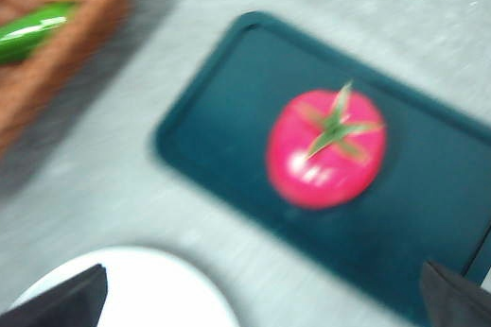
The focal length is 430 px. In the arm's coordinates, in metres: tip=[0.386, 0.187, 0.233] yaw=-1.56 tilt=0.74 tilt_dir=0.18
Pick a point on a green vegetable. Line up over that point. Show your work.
Green vegetable: pixel (10, 35)
Where the gripper would land: (301, 310)
Gap right in the picture ≈ -0.224 m
Gap up in the picture ≈ 0.204 m
Picture right, in the arm's axes = (cos(yaw), sin(yaw)) = (cos(-1.56), sin(-1.56)) = (0.011, -1.000)
Picture up, in the arm's axes = (-sin(yaw), cos(yaw)) = (1.000, 0.011)
Move = gap right × picture right + gap up × picture up = -0.224 × (0.011, -1.000) + 0.204 × (1.000, 0.011) = (0.202, 0.226) m
New position = tip + move = (0.386, 0.187) + (0.202, 0.226) = (0.588, 0.413) m
Length of the move = √(0.202² + 0.226²) = 0.303 m
Already lined up (within 0.02 m)? 0.303 ≥ 0.02, so no
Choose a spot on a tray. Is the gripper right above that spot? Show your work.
Tray: pixel (238, 109)
Where the gripper would land: (301, 310)
Gap right in the picture ≈ -0.047 m
Gap up in the picture ≈ 0.157 m
Picture right, in the arm's axes = (cos(yaw), sin(yaw)) = (cos(-1.56), sin(-1.56)) = (0.011, -1.000)
Picture up, in the arm's axes = (-sin(yaw), cos(yaw)) = (1.000, 0.011)
Move = gap right × picture right + gap up × picture up = -0.047 × (0.011, -1.000) + 0.157 × (1.000, 0.011) = (0.156, 0.049) m
New position = tip + move = (0.386, 0.187) + (0.156, 0.049) = (0.542, 0.236) m
Length of the move = √(0.156² + 0.049²) = 0.164 m
Lined up (within 0.02 m)? 0.164 ≥ 0.02, so no
